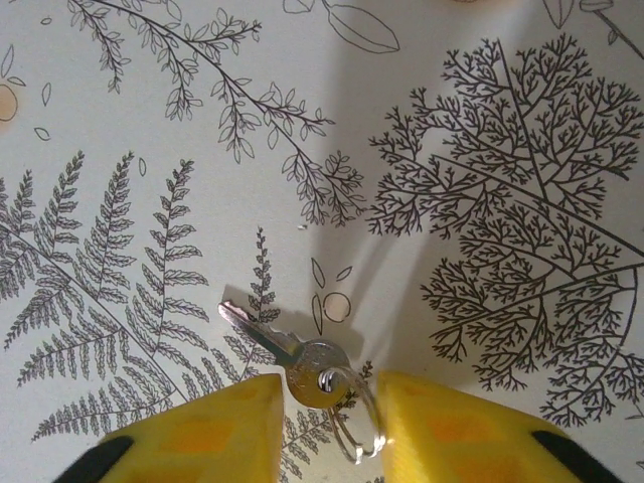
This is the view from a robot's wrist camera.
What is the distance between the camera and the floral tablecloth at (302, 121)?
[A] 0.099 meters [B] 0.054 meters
A
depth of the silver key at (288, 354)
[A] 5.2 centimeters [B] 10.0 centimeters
B
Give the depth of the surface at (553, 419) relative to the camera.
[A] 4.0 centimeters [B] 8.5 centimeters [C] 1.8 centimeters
B
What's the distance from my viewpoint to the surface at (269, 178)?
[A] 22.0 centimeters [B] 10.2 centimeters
B
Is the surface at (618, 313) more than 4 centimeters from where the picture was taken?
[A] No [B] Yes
B
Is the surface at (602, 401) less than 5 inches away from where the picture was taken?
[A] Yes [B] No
A
